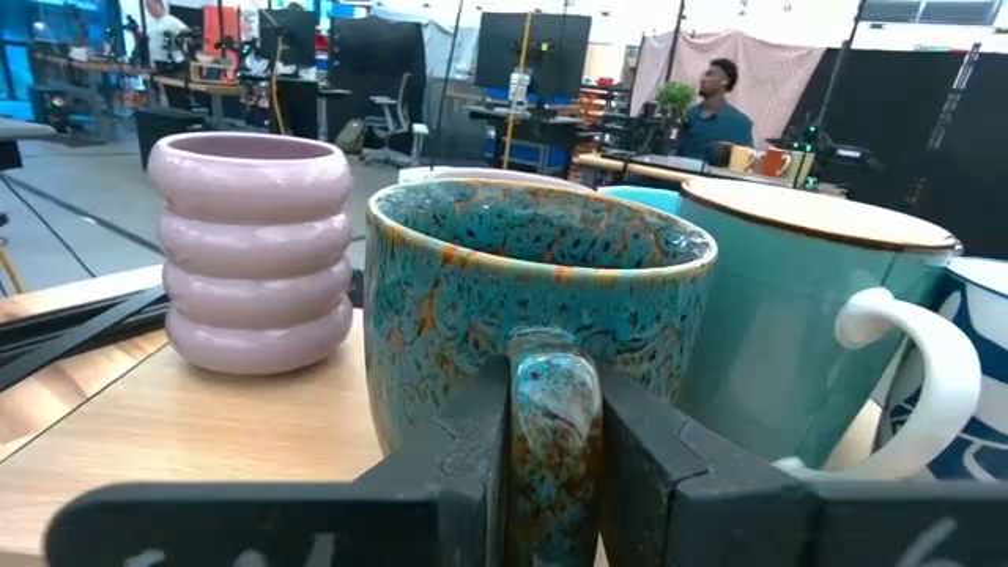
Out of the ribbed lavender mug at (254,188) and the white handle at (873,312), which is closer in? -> The closer one is the white handle.
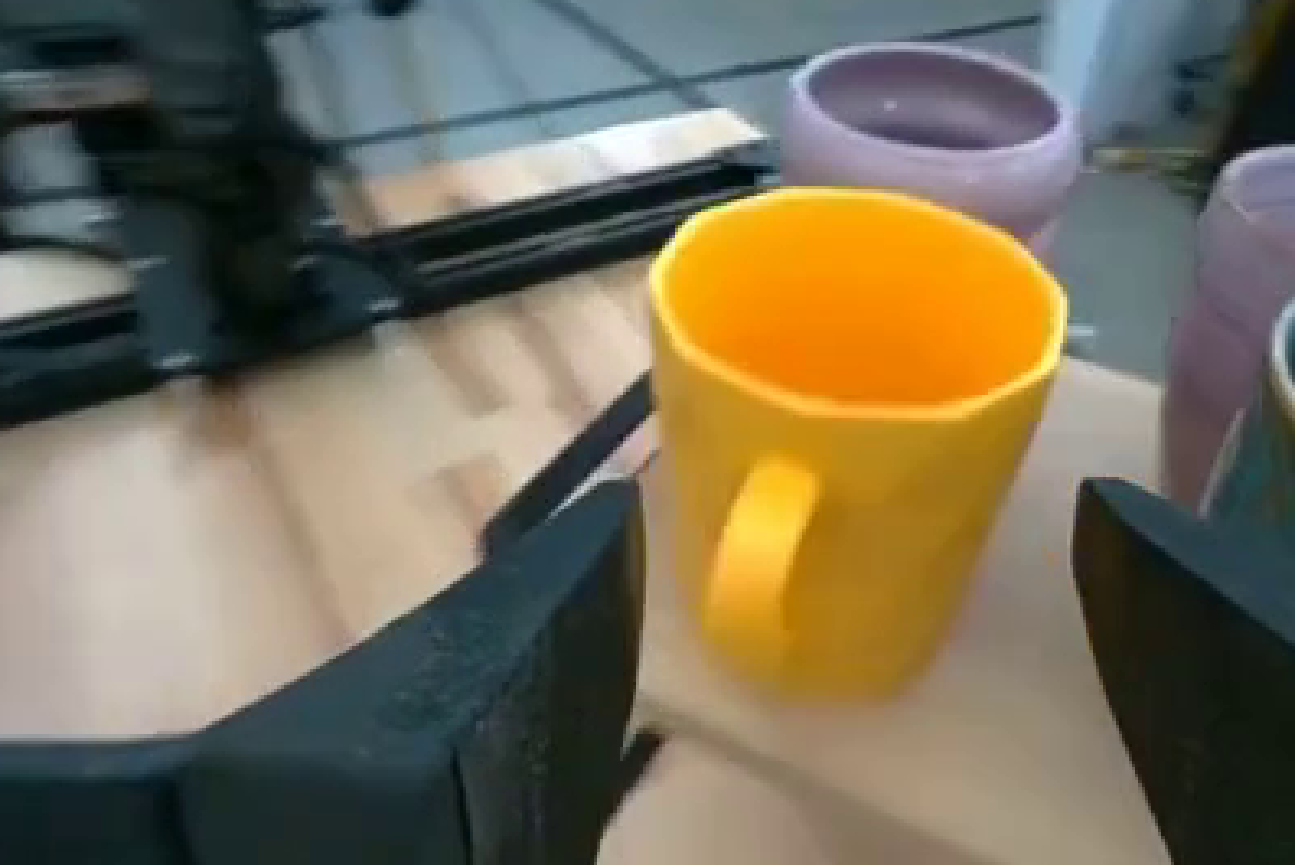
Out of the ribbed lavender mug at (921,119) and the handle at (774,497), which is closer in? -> The closer one is the handle.
